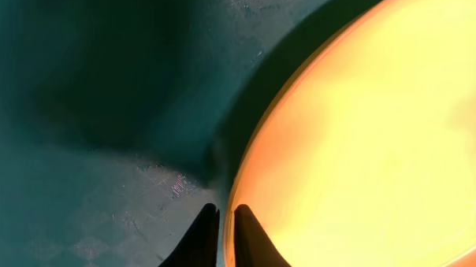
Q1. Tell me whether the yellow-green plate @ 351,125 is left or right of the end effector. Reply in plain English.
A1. It's right for the yellow-green plate @ 351,125.

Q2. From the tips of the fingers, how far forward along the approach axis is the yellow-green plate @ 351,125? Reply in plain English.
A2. Still 23 mm.

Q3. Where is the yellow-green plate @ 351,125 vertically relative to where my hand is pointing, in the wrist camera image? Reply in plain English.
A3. About 26 mm up.

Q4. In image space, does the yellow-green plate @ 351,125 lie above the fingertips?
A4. Yes.

